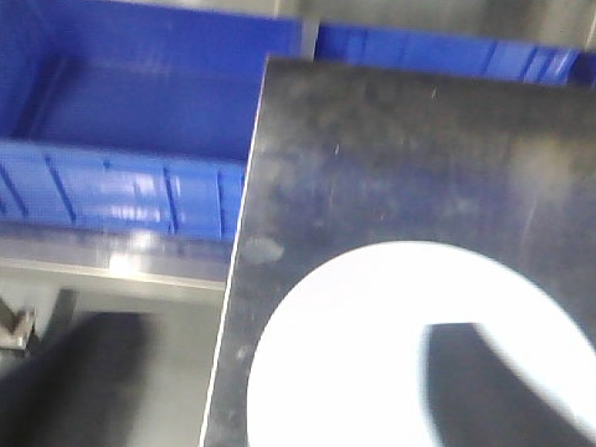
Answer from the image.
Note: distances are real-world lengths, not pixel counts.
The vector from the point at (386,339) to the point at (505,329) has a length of 6.8 cm.
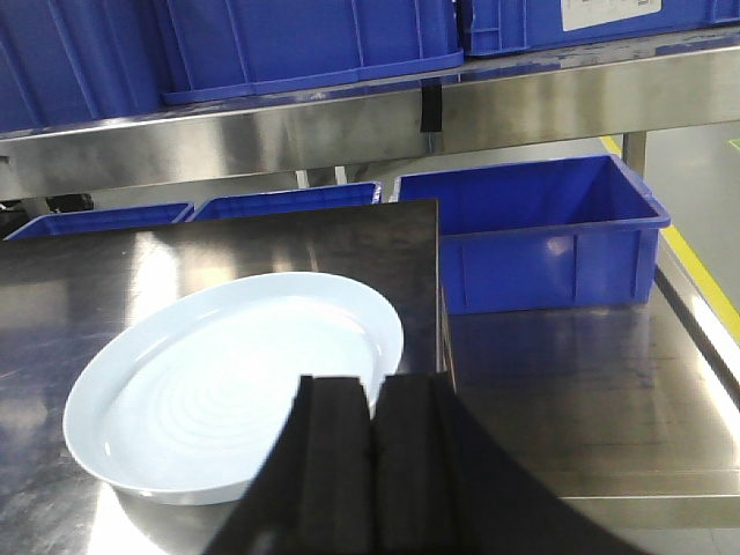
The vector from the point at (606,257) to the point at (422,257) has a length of 71.5 cm.
